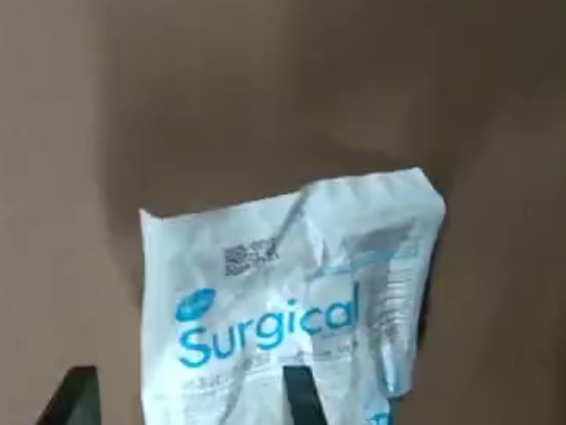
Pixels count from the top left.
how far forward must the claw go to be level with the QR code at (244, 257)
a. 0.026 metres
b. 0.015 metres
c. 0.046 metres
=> a. 0.026 metres
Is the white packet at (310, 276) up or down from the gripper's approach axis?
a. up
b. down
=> a. up
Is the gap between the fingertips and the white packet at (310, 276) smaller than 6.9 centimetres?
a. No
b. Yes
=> b. Yes
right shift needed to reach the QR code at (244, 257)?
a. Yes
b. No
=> a. Yes
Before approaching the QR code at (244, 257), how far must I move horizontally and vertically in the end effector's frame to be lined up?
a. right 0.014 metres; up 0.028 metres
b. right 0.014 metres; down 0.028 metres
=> a. right 0.014 metres; up 0.028 metres
